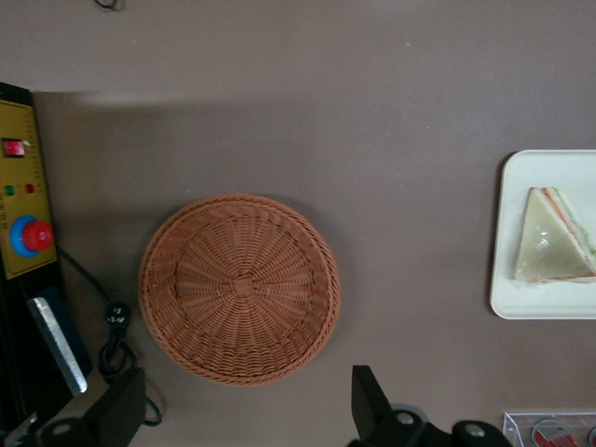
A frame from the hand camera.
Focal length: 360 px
(1) Find the distance between the tray at (507,298) and the camera. In millimeters, please.
Solution: 572 millimeters
(2) Pixel (140,349) closer than 300 millimeters to the lens?
Solution: No
(3) distance camera the red button at (36,236)
In millimeters, please.
Solution: 500 millimeters
(4) Give me the depth of the sandwich at (554,237). In millimeters, please.
Solution: 554 millimeters
(5) Find the distance between the basket at (240,290) and the camera. In millimeters, please.
Solution: 563 millimeters
(6) how far is it the basket at (240,290) to the red button at (36,236)
In millimeters, please.
Solution: 294 millimeters
(7) How far is it from the tray at (507,298) over to the sandwich at (554,237)? In millimeters, please.
Solution: 116 millimeters
